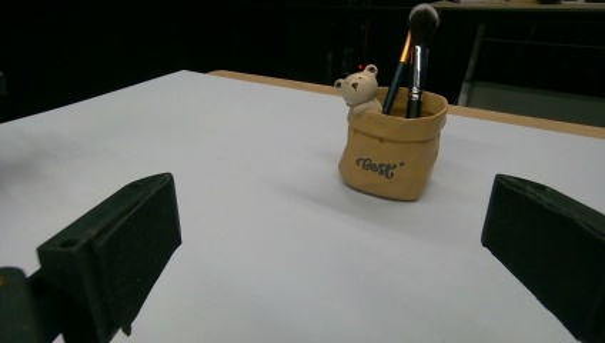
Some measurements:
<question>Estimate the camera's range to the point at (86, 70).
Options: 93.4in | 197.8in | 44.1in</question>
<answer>44.1in</answer>
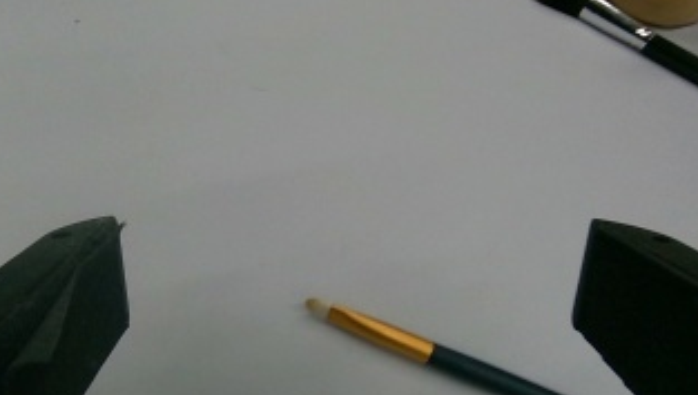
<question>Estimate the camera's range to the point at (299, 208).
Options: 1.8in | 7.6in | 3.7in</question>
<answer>7.6in</answer>
